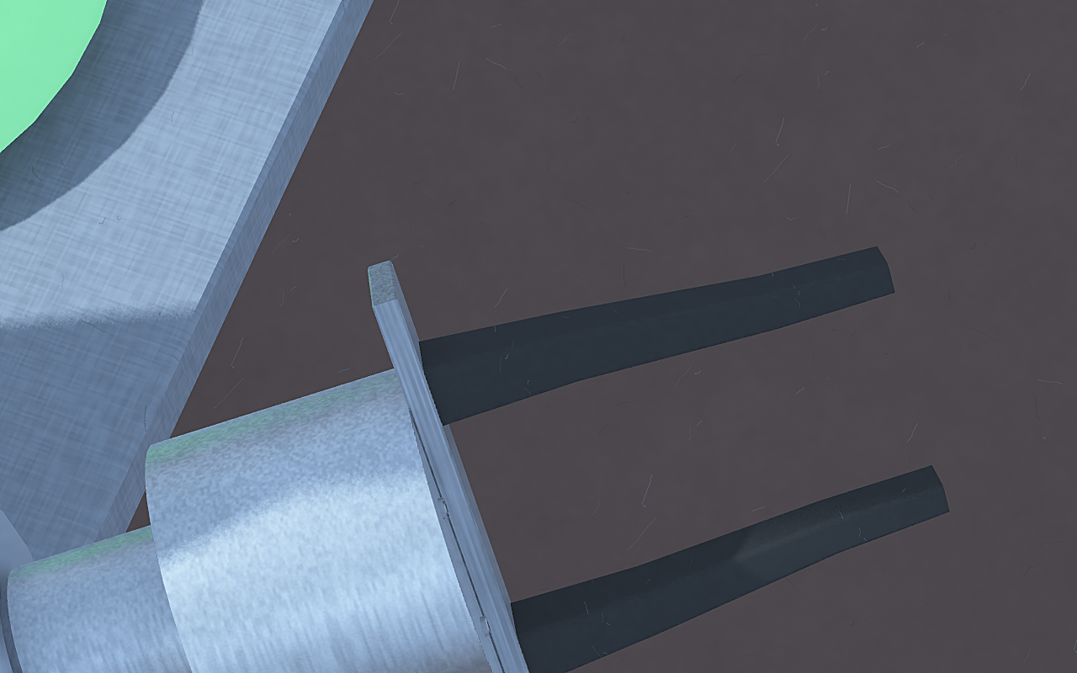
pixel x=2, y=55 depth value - 80.8 cm.
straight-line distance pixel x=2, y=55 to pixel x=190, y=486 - 28.4 cm.
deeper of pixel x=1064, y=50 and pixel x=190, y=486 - Pixel x=1064, y=50.
